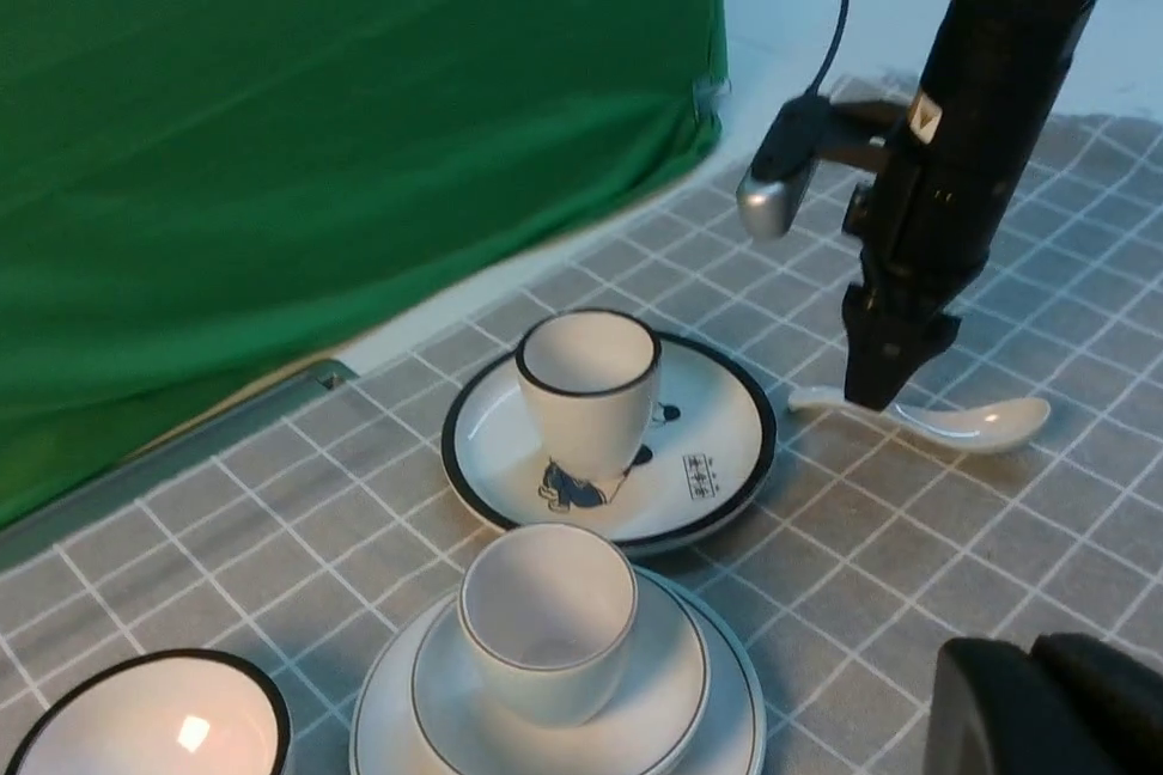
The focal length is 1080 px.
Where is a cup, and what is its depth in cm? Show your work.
Location: (547, 593)
Opposite edges: (526, 718), (562, 524)
Size in the image = √((562 - 526)² + (718 - 524)²) = 197 px
Physical size ≈ 8.1 cm
Depth = focal length × physical size / size in the image = 1080 × 8.1 / 197 = 44.4 cm
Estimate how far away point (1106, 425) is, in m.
0.625
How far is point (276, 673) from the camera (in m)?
0.521
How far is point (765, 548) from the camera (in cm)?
56.7
